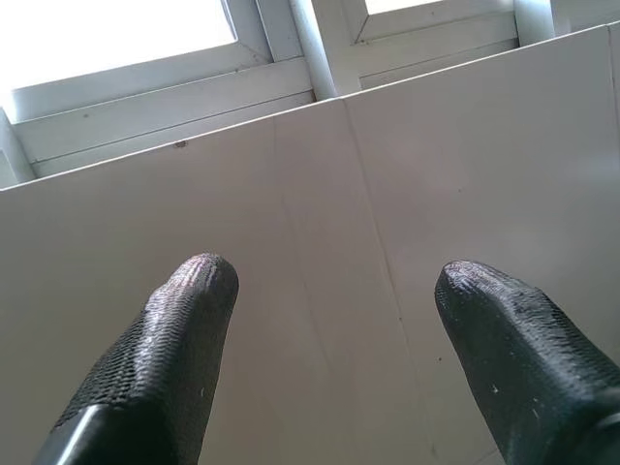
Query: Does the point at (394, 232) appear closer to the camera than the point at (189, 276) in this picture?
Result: no
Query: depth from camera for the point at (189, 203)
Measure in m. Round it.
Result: 0.18 m
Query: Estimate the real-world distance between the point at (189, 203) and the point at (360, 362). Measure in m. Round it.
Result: 0.13 m
